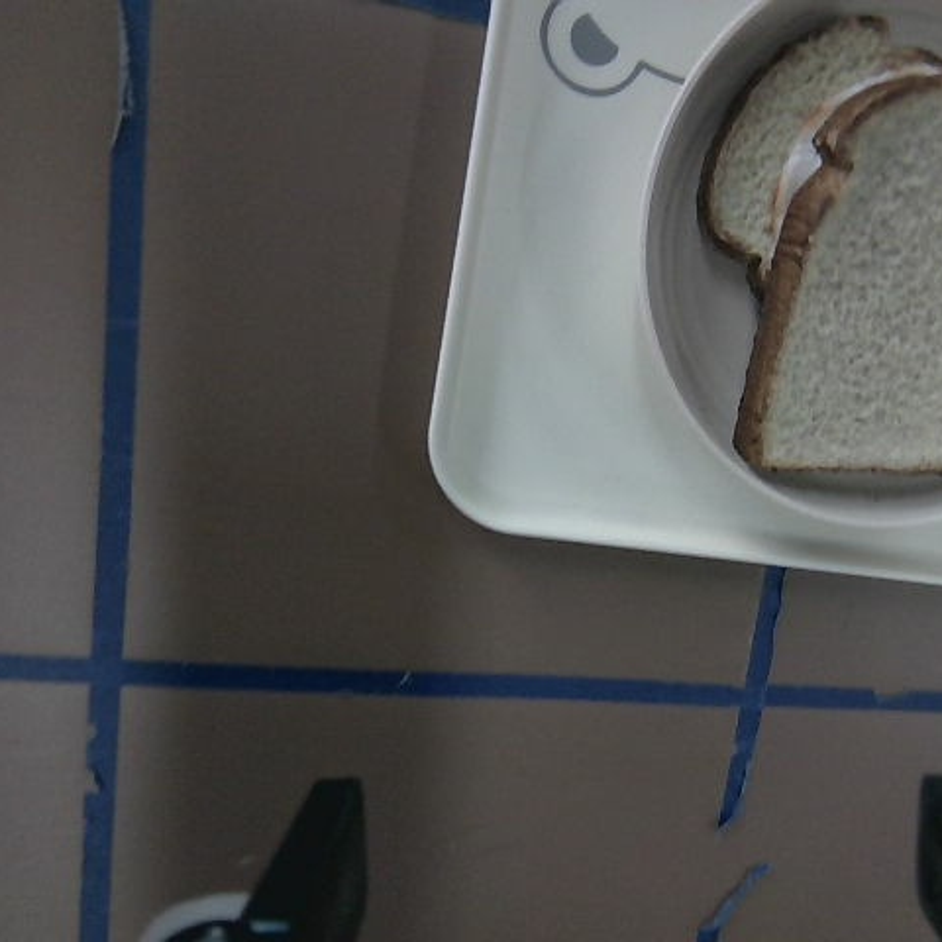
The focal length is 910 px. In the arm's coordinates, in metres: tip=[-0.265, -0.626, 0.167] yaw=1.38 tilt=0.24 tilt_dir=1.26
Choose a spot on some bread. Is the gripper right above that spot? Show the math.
Bread: at (931, 260)
Going straight down, the gripper lands at: (484, 567)
Offset right in the picture: about 0.144 m
Offset up in the picture: about 0.104 m
Picture right, in the arm's axes = (cos(yaw), sin(yaw)) = (cos(1.38), sin(1.38)) = (0.190, 0.982)
Picture up, in the arm's axes = (-sin(yaw), cos(yaw)) = (-0.982, 0.190)
Move = offset right * picture right + offset up * picture up = 0.144 * (0.190, 0.982) + 0.104 * (-0.982, 0.190) = (-0.075, 0.161) m
Target = tip + move = (-0.265, -0.626) + (-0.075, 0.161) = (-0.340, -0.465) m
Length of the move = sqrt((-0.075)^2 + 0.161^2) = 0.178 m
Lined up (within 0.02 m)? 0.178 >= 0.02, so no
